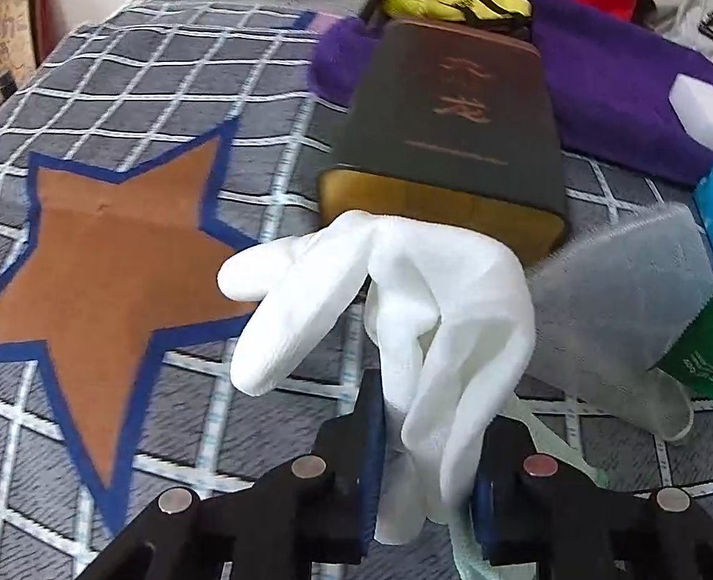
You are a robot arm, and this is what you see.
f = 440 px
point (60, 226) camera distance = 17.2 centimeters
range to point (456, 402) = 8.4 centimeters
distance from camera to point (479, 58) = 16.0 centimeters
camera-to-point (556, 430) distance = 14.3 centimeters
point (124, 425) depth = 13.2 centimeters
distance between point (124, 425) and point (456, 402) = 11.5 centimeters
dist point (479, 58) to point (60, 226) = 20.4 centimeters
